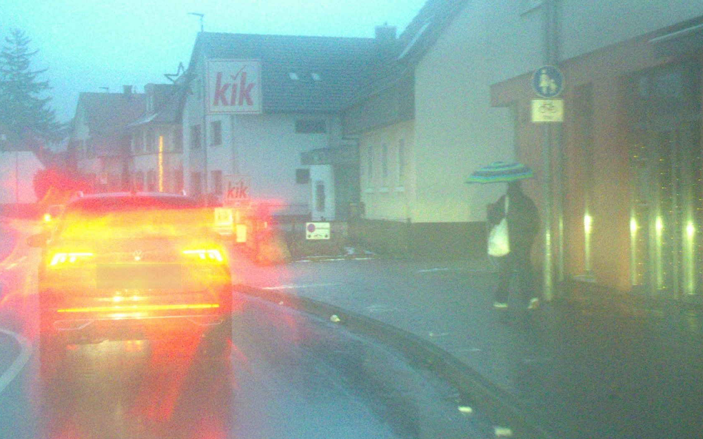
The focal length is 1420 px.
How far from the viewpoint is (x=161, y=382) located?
1250 centimetres

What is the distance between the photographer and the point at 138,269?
41.2ft

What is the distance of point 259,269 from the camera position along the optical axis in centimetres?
1278

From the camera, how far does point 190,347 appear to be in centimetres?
1258

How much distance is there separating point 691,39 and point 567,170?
551cm

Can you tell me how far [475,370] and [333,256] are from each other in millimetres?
22703

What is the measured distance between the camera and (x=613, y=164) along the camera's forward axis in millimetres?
19948

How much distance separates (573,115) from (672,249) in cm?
217

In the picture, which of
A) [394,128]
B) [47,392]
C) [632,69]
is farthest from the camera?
[394,128]

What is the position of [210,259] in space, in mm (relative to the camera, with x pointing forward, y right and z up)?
(12661, -1251, -353)

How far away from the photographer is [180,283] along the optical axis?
1260 centimetres

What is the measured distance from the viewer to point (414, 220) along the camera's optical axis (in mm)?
34765

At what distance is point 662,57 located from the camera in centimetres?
1796

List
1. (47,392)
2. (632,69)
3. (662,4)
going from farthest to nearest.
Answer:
1. (632,69)
2. (662,4)
3. (47,392)

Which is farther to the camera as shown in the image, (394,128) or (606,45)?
(394,128)

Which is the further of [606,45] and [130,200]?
[606,45]

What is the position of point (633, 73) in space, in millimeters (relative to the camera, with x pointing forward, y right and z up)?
(19167, 3799, 1957)

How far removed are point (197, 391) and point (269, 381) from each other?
647 millimetres

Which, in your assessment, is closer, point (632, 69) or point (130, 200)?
point (130, 200)

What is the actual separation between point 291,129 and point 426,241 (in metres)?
45.7

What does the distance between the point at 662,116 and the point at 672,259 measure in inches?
73.1

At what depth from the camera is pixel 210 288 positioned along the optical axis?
1263 cm

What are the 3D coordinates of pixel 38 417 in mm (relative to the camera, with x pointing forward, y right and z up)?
(12304, -2704, -1697)
